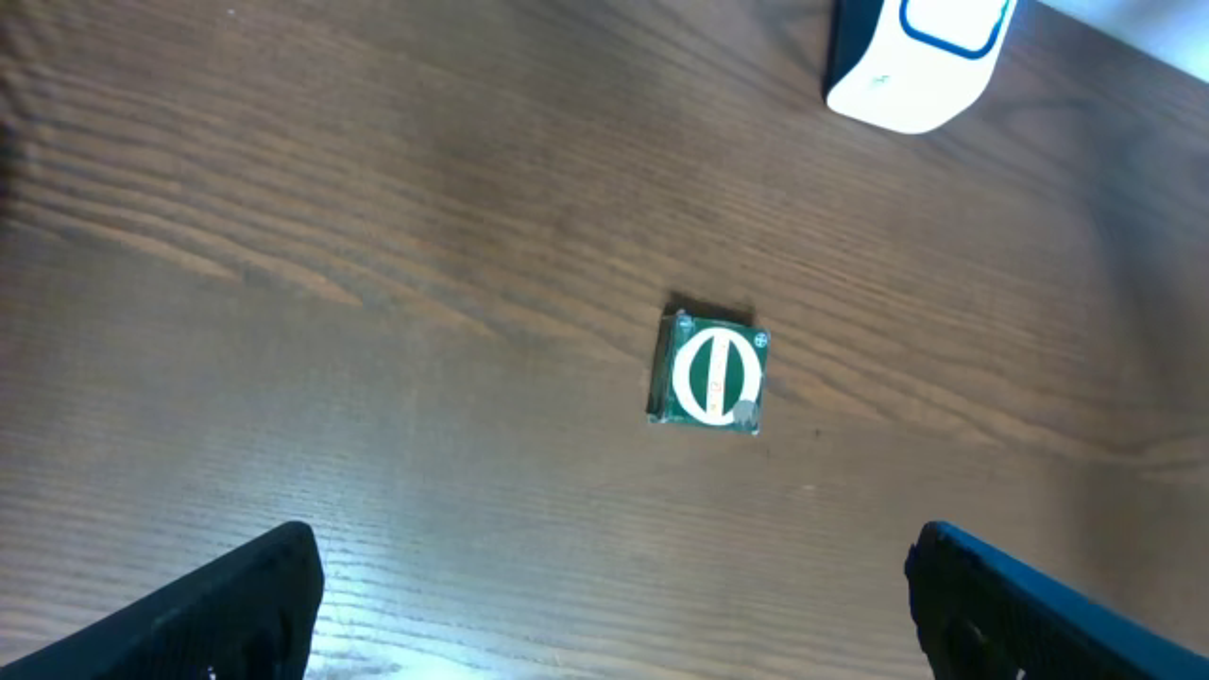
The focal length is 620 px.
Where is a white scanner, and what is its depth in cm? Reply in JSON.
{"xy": [913, 46], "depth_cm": 36.1}
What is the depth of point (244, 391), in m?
0.312
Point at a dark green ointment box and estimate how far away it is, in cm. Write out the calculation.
Location: (711, 356)
Opposite edges: (654, 365), (763, 378)
Size in the image = sqrt((763 - 654)^2 + (378 - 365)^2) = 110 px
True size ≈ 6.5 cm
Depth = focal length * true size / size in the image = 620 * 6.5 / 110 = 36.6 cm
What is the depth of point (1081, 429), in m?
0.469
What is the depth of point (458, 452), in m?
0.340
